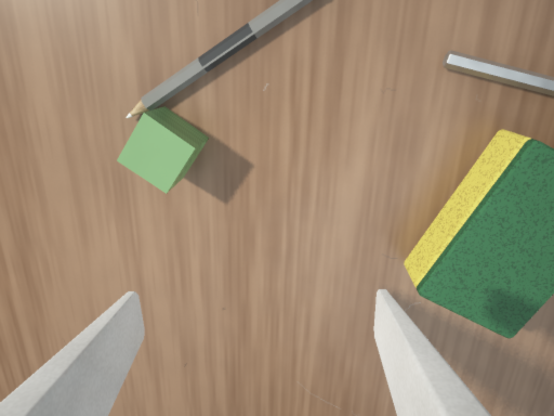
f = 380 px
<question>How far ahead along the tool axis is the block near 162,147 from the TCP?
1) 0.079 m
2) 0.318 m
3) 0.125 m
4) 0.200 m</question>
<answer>1</answer>
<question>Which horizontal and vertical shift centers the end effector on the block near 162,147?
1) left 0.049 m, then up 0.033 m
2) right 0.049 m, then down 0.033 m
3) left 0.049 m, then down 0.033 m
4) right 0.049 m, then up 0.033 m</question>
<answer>1</answer>
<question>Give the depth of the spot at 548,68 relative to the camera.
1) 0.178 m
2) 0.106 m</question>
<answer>1</answer>
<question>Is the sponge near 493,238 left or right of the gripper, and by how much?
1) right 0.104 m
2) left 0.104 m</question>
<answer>1</answer>
